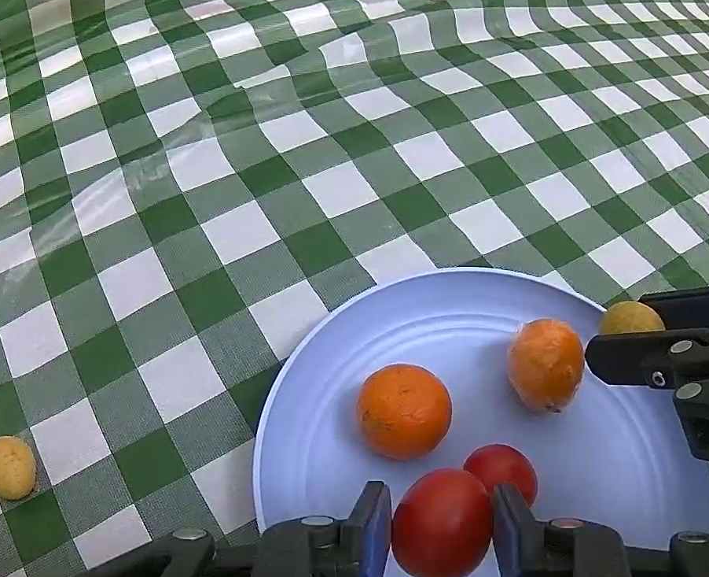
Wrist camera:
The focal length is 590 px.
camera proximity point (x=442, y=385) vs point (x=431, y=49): point (x=442, y=385)
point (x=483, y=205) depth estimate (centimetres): 33.7
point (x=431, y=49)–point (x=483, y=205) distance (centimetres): 16.3
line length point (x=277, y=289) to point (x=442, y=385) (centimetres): 10.0
